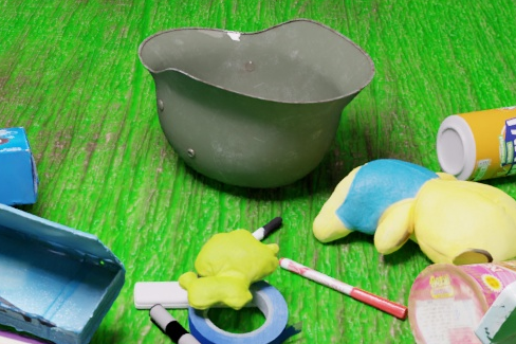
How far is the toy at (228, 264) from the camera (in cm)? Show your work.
Edge pixels: (181, 274), (269, 274)
Actual size ≈ 8.0 cm
Size in the image = 269 − 181 = 88 px
Focal length ≈ 970 px
Distance from the camera = focal length × actual size / size in the image = 970 × 8.0 / 88 = 88.2 cm
